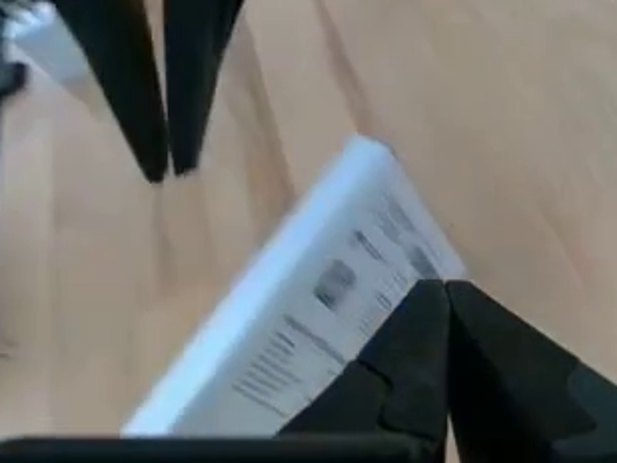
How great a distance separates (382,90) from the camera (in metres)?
0.311

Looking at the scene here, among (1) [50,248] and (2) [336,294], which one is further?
(1) [50,248]

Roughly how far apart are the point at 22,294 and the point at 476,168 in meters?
0.242

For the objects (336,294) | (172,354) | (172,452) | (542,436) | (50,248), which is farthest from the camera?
(50,248)

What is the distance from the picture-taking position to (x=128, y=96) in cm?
18.8

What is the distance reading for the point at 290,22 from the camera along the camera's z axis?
14.41 inches

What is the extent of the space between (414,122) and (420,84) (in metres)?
0.023

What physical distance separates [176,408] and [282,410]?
34 millimetres

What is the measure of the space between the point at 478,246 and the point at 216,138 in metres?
0.160

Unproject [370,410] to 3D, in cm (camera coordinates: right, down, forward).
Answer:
(0.6, 1.7, 6.3)

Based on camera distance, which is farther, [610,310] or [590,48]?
[590,48]

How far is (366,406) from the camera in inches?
2.54

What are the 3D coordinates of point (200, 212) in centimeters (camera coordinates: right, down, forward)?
(-5.2, -1.0, 32.6)

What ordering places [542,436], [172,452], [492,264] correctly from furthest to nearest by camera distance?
[492,264] > [542,436] > [172,452]

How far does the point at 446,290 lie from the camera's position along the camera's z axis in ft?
0.323

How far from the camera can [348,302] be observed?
0.201 m

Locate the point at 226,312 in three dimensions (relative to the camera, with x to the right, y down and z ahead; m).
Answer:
(-0.022, 0.023, 0.187)

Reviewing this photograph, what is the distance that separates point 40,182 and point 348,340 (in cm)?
26.0

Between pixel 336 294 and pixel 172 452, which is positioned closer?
pixel 172 452

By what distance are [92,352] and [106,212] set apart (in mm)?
79

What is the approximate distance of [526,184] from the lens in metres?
0.253

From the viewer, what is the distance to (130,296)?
32.0 centimetres

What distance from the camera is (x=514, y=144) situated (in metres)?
0.265
